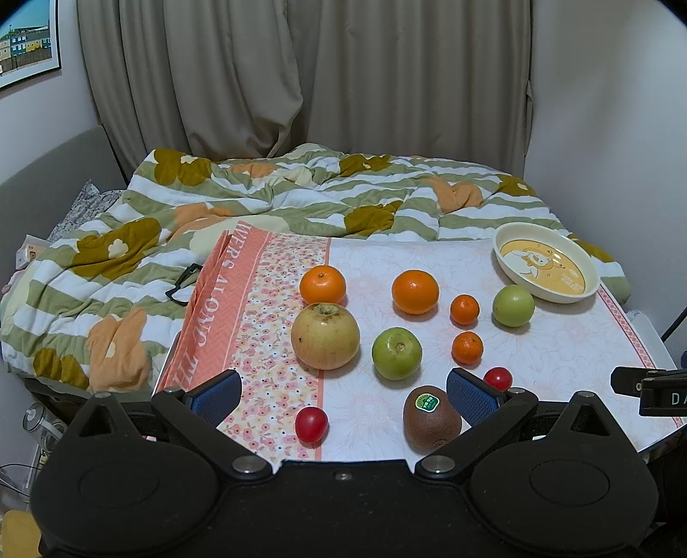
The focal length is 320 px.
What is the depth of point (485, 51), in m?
1.050
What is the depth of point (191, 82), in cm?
106.9
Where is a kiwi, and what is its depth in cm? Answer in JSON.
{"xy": [433, 423], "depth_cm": 25.2}
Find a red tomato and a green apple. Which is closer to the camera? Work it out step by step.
Red tomato: pixel (311, 419), depth ≈ 27.6 cm
Green apple: pixel (397, 349), depth ≈ 30.8 cm
Comparison: 27.6 < 30.8
Closer to the camera: red tomato
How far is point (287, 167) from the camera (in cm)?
121.7
